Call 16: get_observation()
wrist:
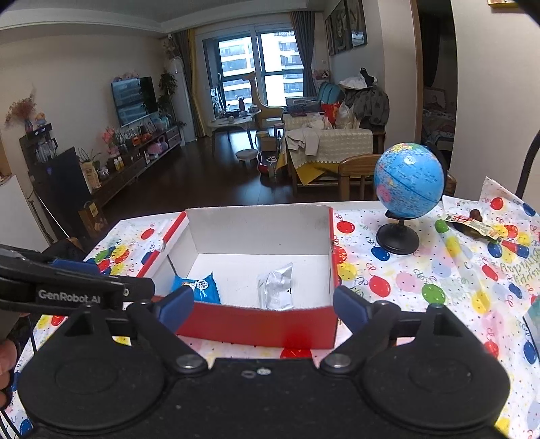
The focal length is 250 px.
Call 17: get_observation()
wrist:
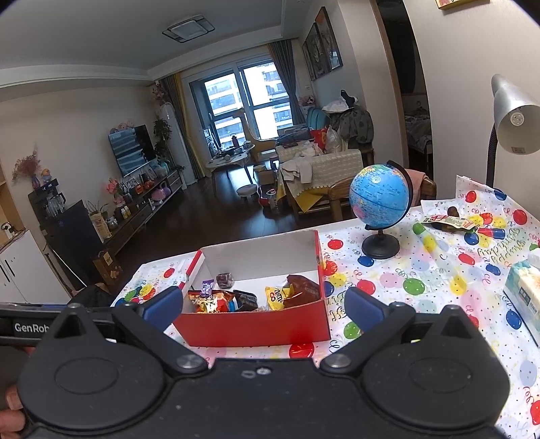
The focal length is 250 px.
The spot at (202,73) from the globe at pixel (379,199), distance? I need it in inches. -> 197
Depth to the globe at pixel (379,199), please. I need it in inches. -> 18
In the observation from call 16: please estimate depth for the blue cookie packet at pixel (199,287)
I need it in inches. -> 16
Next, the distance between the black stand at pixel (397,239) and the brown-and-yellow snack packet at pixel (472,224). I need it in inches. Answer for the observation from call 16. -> 8
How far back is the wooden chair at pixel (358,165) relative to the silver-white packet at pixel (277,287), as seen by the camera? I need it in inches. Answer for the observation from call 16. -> 17
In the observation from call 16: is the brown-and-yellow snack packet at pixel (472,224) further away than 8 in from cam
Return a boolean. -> True
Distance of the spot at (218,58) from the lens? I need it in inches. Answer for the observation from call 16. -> 157
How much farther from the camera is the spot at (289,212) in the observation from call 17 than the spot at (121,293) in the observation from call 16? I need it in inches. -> 97
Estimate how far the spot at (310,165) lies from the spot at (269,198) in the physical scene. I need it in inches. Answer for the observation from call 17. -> 29
